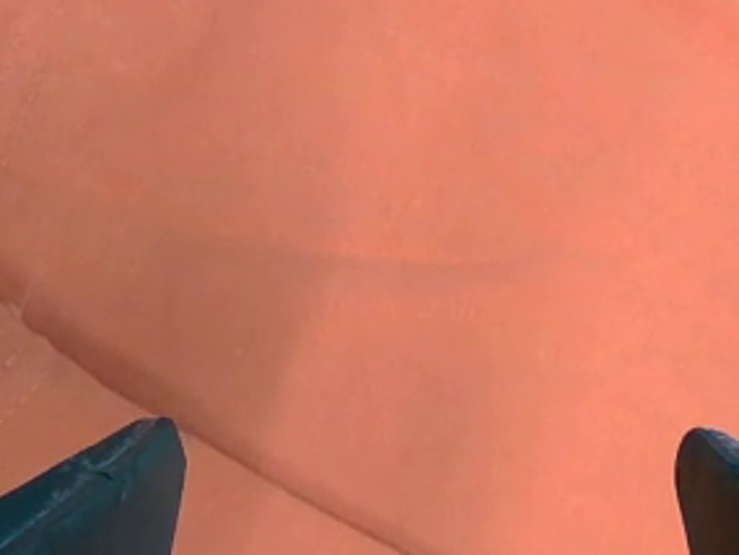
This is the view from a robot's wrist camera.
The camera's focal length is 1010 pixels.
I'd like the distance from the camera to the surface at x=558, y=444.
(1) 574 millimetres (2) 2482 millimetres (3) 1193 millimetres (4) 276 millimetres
4
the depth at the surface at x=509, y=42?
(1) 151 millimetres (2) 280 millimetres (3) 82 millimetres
2
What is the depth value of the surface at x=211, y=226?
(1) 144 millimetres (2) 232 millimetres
2
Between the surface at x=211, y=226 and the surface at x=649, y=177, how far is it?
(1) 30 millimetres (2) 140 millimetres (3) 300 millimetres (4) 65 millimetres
2
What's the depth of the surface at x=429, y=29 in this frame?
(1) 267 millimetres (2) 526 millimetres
1
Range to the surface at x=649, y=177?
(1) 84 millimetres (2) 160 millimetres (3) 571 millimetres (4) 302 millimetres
4
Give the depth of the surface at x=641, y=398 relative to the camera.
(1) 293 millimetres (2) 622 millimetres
1
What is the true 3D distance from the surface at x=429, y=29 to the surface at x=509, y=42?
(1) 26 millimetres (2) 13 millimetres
1
